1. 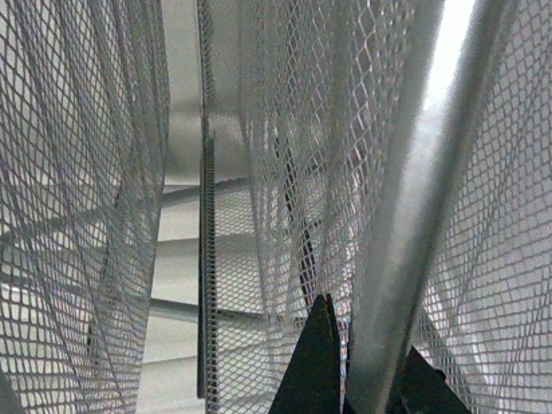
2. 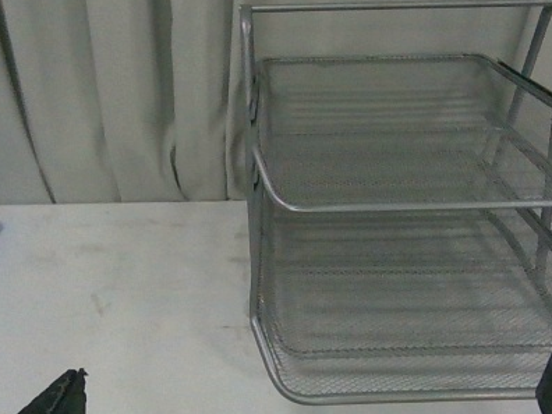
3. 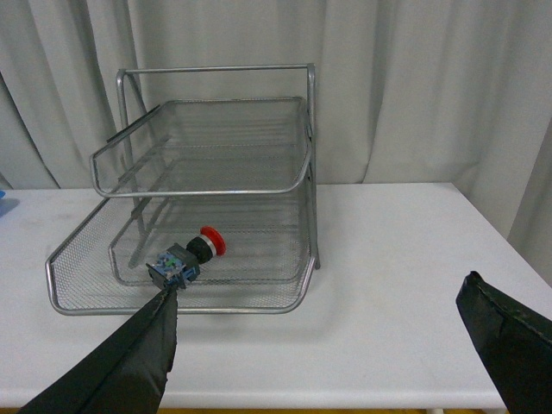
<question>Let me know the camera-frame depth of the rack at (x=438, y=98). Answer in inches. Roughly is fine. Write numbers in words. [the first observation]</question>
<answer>Two inches</answer>
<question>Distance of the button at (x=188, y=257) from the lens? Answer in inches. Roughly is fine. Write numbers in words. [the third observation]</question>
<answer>Fourteen inches</answer>
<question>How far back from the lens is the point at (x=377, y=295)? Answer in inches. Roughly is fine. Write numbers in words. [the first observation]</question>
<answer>Three inches</answer>
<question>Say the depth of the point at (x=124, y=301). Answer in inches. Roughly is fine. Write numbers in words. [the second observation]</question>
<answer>Twenty-two inches</answer>
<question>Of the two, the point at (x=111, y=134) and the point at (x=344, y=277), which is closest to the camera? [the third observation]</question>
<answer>The point at (x=344, y=277)</answer>
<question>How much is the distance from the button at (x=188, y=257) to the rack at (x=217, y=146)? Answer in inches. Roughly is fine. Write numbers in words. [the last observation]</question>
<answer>Fifteen inches</answer>
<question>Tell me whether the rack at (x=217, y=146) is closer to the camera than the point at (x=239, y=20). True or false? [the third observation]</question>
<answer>False</answer>
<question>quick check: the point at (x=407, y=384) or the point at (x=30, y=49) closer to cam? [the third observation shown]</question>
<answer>The point at (x=407, y=384)</answer>
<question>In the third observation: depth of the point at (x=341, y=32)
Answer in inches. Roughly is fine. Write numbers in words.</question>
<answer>Twenty-three inches</answer>
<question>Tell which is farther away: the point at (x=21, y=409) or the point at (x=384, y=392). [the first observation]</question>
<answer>The point at (x=21, y=409)</answer>
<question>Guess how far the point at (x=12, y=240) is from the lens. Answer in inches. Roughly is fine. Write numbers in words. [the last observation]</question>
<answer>Twenty-three inches</answer>
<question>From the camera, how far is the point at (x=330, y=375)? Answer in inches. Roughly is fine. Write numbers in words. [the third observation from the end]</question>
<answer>Three inches</answer>
